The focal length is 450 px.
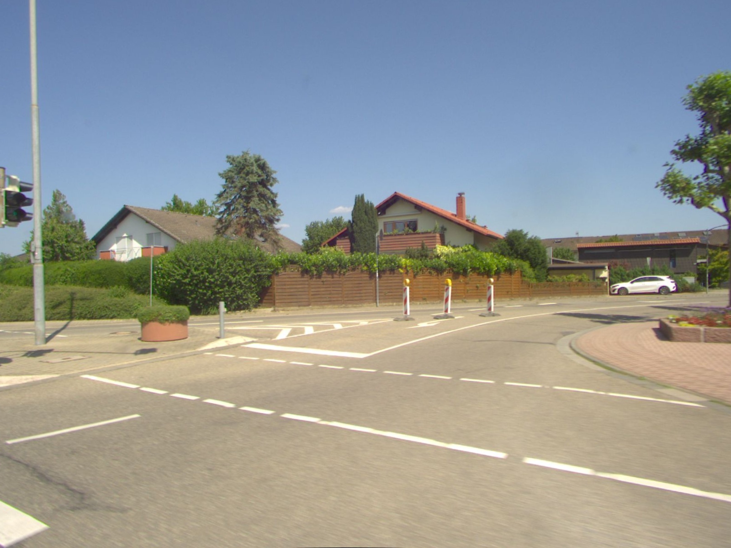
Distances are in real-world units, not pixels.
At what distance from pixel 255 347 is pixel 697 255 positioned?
152ft

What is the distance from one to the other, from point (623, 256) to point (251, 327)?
139 feet

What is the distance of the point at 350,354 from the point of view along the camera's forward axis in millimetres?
9830

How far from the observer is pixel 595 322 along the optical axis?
57.2 ft

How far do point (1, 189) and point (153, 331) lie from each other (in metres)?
4.77

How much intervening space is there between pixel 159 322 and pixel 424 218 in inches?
958

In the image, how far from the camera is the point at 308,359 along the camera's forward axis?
30.0 ft

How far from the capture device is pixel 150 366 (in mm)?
8159

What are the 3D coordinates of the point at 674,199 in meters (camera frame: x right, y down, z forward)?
(10.78, -2.51, 16.23)

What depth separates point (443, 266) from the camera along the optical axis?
2561 centimetres

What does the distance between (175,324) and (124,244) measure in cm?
2728

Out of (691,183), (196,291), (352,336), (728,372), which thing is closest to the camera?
(728,372)

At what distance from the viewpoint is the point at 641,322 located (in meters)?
16.9

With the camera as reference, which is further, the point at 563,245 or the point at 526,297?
the point at 563,245

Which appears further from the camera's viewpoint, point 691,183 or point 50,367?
point 691,183

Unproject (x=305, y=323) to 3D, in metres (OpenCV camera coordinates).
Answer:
(-2.19, 1.73, 16.31)

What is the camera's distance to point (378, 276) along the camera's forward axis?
78.4 feet

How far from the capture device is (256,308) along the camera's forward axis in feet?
70.5

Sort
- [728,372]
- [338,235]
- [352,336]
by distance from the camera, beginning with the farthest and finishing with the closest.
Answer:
[338,235] → [352,336] → [728,372]

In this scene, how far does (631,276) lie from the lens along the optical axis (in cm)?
3826

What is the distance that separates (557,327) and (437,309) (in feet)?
26.0

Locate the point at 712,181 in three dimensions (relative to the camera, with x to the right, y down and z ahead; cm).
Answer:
(1065, -271, 1430)
